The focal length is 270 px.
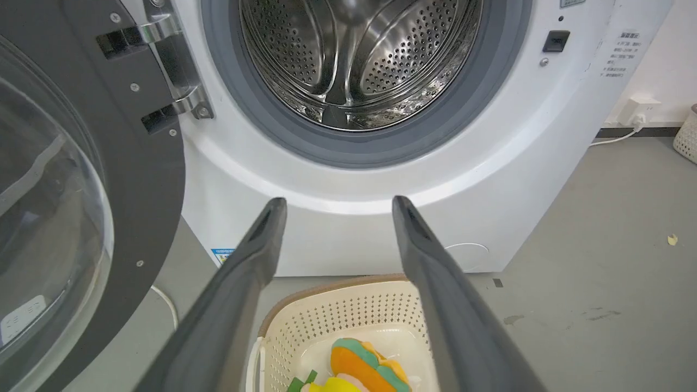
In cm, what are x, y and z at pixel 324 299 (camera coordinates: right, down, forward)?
(-3.3, 18.4, 44.6)

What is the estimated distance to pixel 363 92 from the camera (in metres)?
0.701

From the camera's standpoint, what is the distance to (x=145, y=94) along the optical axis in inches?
10.00

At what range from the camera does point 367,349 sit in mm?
417

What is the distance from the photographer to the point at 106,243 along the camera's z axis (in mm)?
200

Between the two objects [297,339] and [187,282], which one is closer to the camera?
[297,339]

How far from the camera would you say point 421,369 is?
18.38 inches

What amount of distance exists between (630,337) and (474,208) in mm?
440

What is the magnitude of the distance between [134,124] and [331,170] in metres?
0.239

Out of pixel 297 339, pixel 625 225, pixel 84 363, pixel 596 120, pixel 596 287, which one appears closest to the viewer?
pixel 84 363

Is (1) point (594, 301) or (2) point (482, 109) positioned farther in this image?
(1) point (594, 301)

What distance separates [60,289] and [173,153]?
0.555 feet

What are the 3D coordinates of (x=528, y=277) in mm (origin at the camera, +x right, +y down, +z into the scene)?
(415, 200, 587)

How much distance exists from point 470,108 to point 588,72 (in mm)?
125

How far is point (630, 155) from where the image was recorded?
85.7 cm

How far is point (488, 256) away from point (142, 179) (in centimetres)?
57.6

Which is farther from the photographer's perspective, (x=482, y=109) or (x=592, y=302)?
(x=592, y=302)

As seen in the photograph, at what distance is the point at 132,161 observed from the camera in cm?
26.0

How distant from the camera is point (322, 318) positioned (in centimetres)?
48.0

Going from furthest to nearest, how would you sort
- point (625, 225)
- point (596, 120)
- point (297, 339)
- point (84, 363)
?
point (625, 225), point (297, 339), point (596, 120), point (84, 363)

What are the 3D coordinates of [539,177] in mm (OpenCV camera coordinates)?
(285, -18, 381)

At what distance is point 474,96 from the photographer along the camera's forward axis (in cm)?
32.3

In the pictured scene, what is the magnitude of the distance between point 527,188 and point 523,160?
0.200 feet
